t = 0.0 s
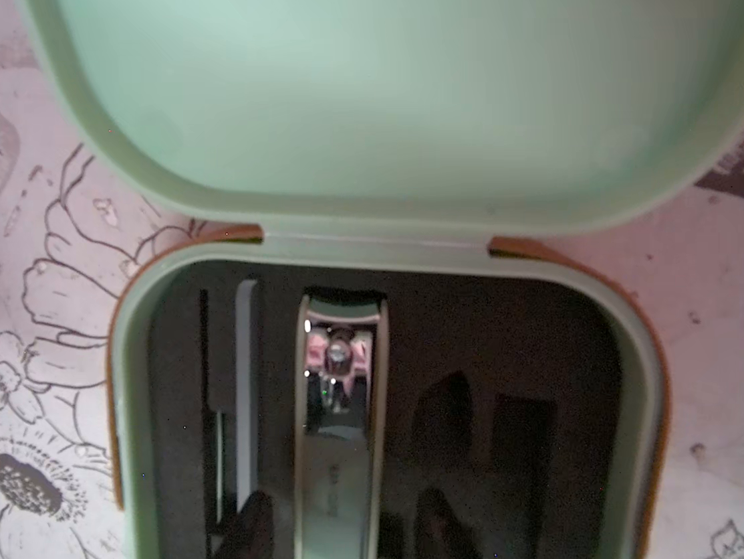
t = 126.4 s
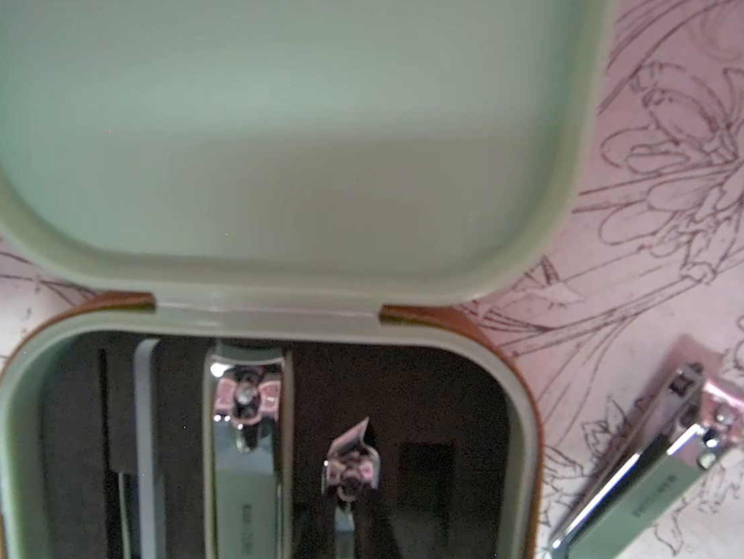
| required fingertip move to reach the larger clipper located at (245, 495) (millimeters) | left by 22, up by 4, forward by 1 |
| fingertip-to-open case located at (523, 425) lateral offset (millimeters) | right by 35 |
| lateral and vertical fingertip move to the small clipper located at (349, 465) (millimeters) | right by 0, up by 9 |
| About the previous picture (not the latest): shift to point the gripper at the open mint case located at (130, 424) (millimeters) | left by 47, up by 15 |
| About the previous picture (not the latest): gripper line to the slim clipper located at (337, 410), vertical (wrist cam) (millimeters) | up by 21 |
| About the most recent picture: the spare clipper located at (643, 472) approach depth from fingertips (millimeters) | 9 |
